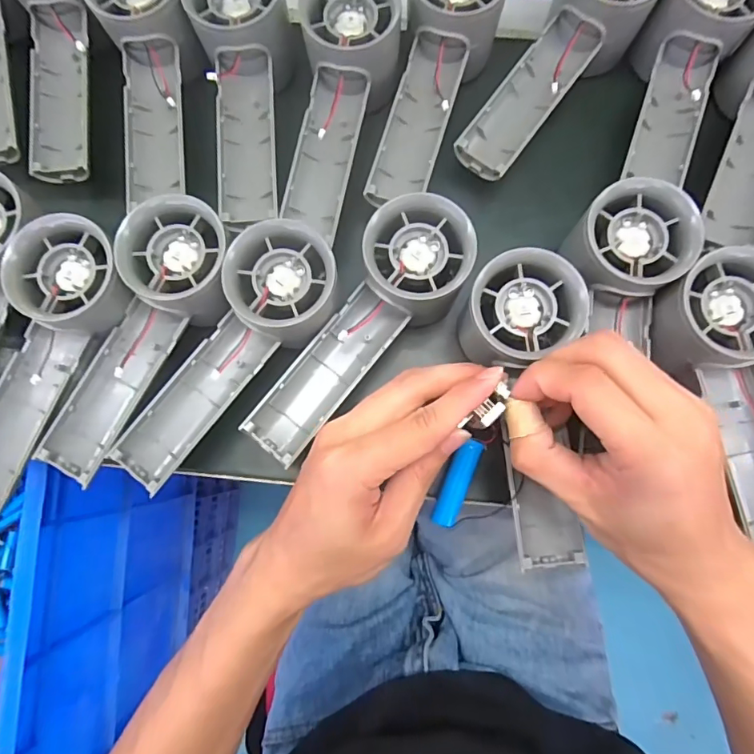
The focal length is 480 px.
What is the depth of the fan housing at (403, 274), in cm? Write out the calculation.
Edge pixels: (452, 201), (285, 467)
Actual span ≈ 17.3 cm
Span in the image = √((452 - 285)² + (467 - 201)²) = 314 px
Depth = focal length · actual span / span in the image = 480 · 17.3 / 314 = 26.4 cm
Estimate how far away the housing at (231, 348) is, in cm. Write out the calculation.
Edge pixels: (320, 235), (114, 462)
Actual span ≈ 16.1 cm
Span in the image = √((320 - 114)² + (462 - 235)²) = 307 px
Depth = focal length · actual span / span in the image = 480 · 16.1 / 307 = 25.2 cm
